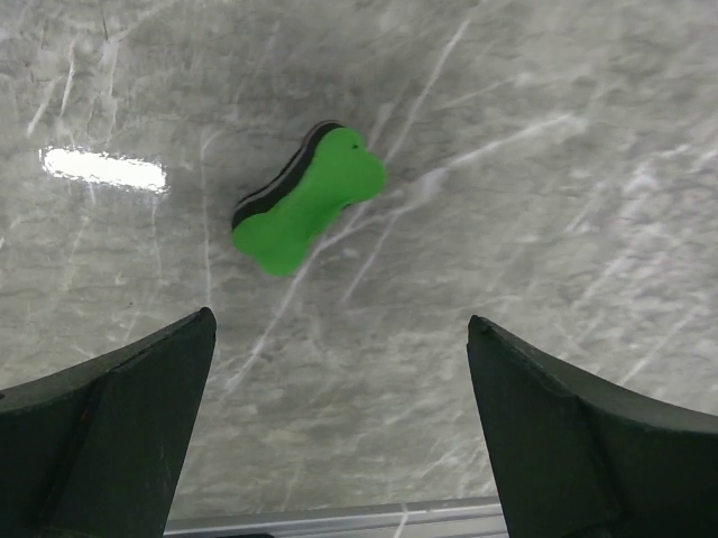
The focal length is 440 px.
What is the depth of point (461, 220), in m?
0.245
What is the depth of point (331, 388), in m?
0.280
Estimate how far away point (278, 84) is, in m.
0.189
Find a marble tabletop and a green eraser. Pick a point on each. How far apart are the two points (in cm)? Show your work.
Marble tabletop: at (539, 202), depth ≈ 25.2 cm
Green eraser: at (309, 202), depth ≈ 19.6 cm
Offset across the image ≈ 12.7 cm
Depth offset = 25.2 - 19.6 = 5.6 cm
Total distance = √(offset across the image² + depth offset²) = √(12.7² + 5.6²) = 13.9 cm
